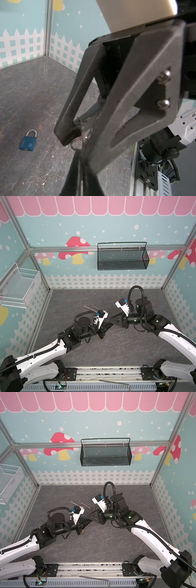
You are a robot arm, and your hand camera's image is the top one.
**What is the distance between the camera and the blue padlock near (x=28, y=143)? Answer in millimetres.**
approximately 298 millimeters

**How much is the distance from point (x=175, y=113) to the blue padlock near (x=28, y=143)? Answer in millimetres.**
approximately 354 millimeters

**How far does point (x=21, y=178) lie from the point of view of this shot? Answer in millimetres.**
approximately 253 millimeters

**Looking at this photo, is point (x=175, y=113) or point (x=16, y=29) farther from where the picture was taken?**
point (x=16, y=29)

**is point (x=19, y=47) further away than 300 millimeters from cam
(yes/no)**
yes

